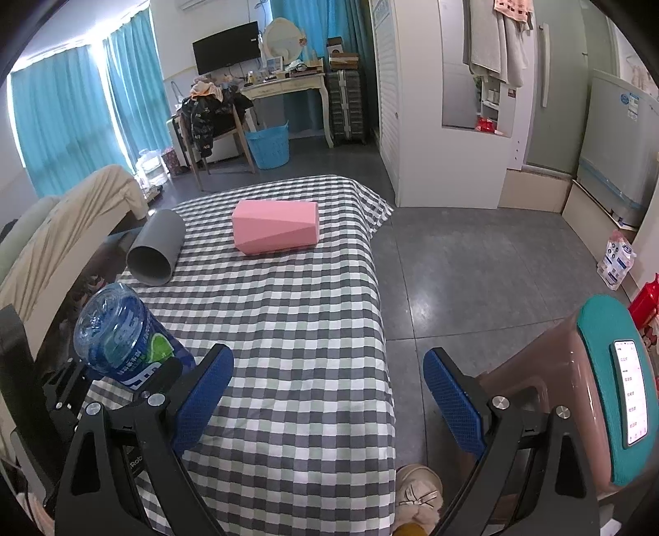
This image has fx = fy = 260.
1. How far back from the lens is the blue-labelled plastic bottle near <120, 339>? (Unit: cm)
12.2
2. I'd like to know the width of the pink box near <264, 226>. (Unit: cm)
6.0
